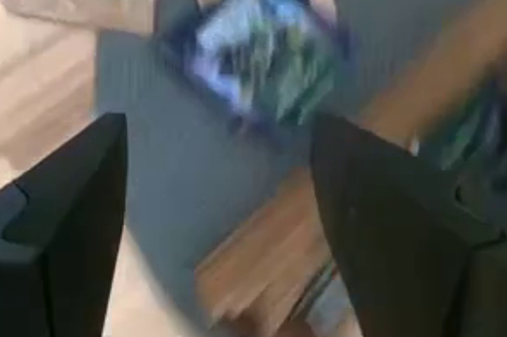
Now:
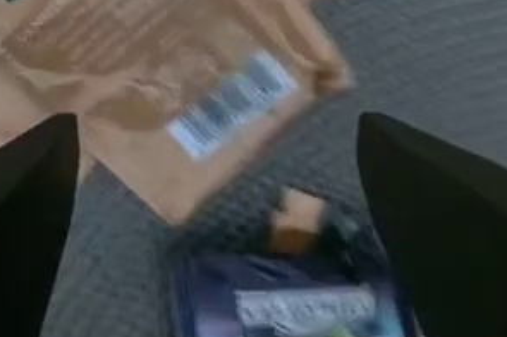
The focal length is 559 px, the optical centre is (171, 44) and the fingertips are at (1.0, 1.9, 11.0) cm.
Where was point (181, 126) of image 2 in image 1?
out of view
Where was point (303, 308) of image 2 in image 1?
[229, 24]
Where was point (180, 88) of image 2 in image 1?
out of view
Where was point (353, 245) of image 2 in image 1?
out of view
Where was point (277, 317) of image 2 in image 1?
[221, 35]
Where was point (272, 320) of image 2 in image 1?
[221, 39]
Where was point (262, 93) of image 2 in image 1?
out of view
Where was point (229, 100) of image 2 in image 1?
out of view
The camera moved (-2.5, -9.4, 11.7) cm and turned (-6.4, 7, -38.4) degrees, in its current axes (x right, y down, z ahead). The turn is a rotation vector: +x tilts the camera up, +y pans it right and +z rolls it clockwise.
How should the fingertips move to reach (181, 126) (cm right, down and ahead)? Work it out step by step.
Same point in image 1: out of view, so can't triangulate
Depth by eye: about 13.3 cm
Right of the camera = (x - centre x) * depth / focal length = (181 - 171) * 13.3 / 559 = 0.2 cm
Down from the camera = (y - centre y) * depth / focal length = (126 - 44) * 13.3 / 559 = 2.0 cm
From the fingertips = (right, down, depth) - fingertips = (0.2, 2.0, 13.3) - (1.0, 1.9, 11.0) = (-0.8, 0.1, 2.3) cm
If I closed now, would that point be between the fingertips? no
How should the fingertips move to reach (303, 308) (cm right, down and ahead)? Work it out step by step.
Same point in image 1: (229, 24)
Lens distortion: small
With the camera's turn undone = (229, 24) rotated by (6.4, -7, 38.4) degrees = (186, -16)
Disparity in y = -16 - 308 = -324 px
Pixels from centre = -16 - 44 = -60 px
Depth = (focal length * move down - pixels from centre * move ahead) / disparity = (559 * (-9.4) - (-60) * 11.7) / (-324) = (-5254.6 - (-702)) / (-324) = -4552.6 / (-324) = 14.1 cm
Right of the camera = (x - centre x) * depth / focal length = (303 - 171) * 14.1 / 559 = 3.3 cm
Down from the camera = (y - centre y) * depth / focal length = (308 - 44) * 14.1 / 559 = 6.7 cm
From the fingertips = (right, down, depth) - fingertips = (3.3, 6.7, 14.1) - (1.0, 1.9, 11.0) = (2.3, 4.8, 3.1) cm
If I closed now, would that point be between the fingertips? no
